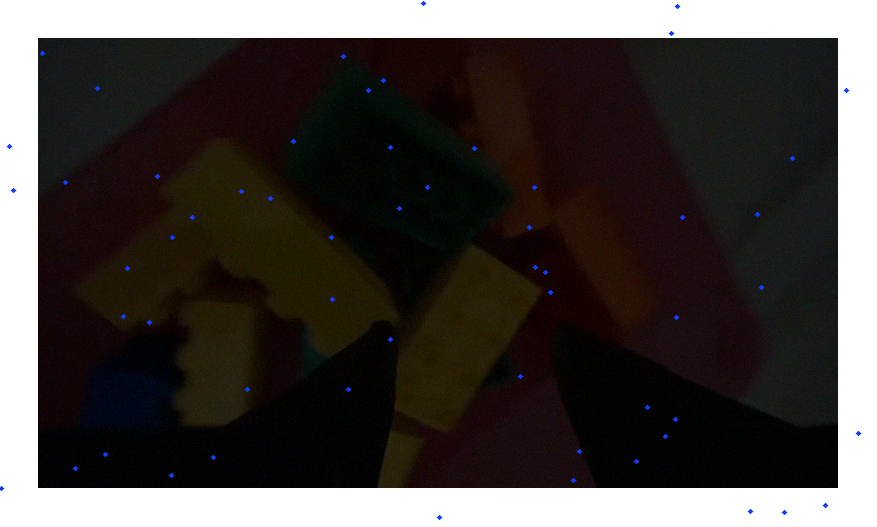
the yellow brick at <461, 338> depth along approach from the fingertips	3 centimetres
